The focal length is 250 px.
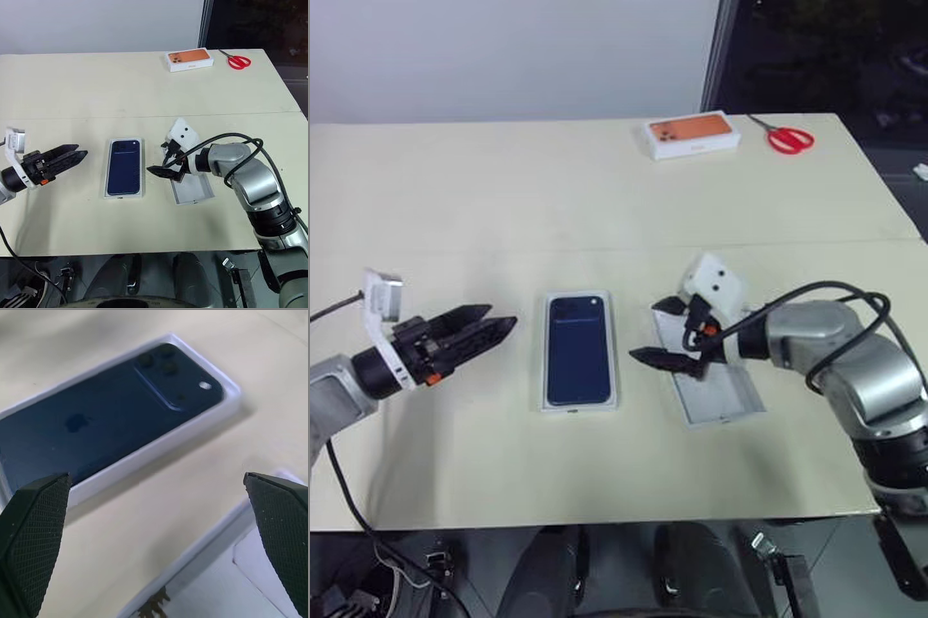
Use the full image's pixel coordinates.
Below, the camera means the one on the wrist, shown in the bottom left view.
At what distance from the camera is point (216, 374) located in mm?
213

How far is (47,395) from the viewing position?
0.19 m

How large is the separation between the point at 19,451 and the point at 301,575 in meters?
0.17

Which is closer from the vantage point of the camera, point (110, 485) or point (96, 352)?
point (110, 485)

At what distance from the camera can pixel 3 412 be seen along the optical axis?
0.19 metres

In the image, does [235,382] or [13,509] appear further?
[235,382]

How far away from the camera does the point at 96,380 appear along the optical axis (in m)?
0.20

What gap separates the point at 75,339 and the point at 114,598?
9.64 inches

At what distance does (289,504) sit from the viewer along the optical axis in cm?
7.7

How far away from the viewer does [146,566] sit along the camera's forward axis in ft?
0.47

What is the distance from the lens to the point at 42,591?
2.69 inches

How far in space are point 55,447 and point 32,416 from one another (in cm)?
3.7

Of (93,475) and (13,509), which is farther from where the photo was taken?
(93,475)

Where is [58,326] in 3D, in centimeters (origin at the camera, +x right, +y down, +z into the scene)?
(-10.7, -15.4, 27.4)

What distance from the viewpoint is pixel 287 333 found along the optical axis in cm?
24.2

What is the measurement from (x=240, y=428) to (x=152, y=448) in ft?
0.23

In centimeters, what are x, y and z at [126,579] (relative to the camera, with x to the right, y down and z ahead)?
(-1.6, 6.5, 14.1)
